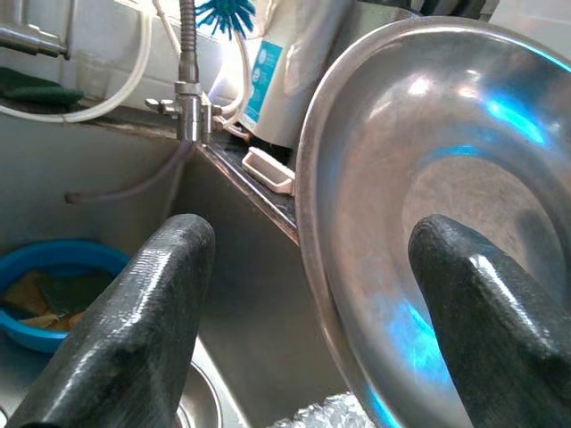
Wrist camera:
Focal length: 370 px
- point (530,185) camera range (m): 0.175
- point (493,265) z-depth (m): 0.071
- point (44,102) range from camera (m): 0.372
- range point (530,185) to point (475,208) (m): 0.040
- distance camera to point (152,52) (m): 0.449
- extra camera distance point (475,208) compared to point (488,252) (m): 0.086
